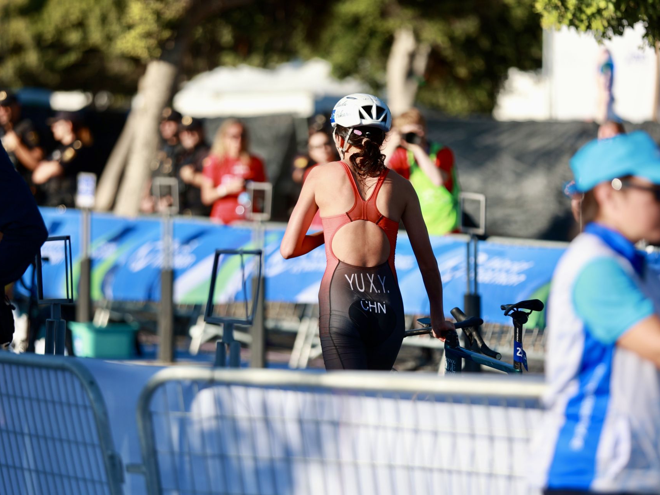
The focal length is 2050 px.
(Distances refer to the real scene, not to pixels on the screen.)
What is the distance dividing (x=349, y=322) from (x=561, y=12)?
144 inches

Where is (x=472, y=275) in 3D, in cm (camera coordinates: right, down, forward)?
(112, 22, 1614)

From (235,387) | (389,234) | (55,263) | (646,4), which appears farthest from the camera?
(55,263)

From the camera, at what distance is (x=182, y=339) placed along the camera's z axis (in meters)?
22.7

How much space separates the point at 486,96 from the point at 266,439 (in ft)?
203

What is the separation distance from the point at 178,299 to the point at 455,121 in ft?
32.5

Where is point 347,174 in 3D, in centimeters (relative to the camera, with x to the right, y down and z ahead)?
(8, -33, 927)

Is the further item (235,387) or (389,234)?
(389,234)

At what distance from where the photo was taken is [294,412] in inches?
236

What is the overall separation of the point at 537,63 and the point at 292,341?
42583mm

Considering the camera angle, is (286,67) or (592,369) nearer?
(592,369)

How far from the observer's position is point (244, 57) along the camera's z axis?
62007mm

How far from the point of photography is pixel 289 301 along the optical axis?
58.1 feet

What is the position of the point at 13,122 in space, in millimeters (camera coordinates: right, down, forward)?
(-3655, -1448, 23666)

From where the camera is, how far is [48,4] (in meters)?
68.2

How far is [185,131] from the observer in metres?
24.2

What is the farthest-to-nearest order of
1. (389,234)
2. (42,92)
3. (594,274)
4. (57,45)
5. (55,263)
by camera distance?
(57,45)
(42,92)
(55,263)
(389,234)
(594,274)

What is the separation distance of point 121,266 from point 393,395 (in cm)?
1425

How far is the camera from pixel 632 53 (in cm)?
3080

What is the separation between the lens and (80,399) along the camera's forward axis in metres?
6.85

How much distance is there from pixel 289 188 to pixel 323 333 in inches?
836

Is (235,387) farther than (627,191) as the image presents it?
Yes

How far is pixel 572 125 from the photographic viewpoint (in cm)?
2644
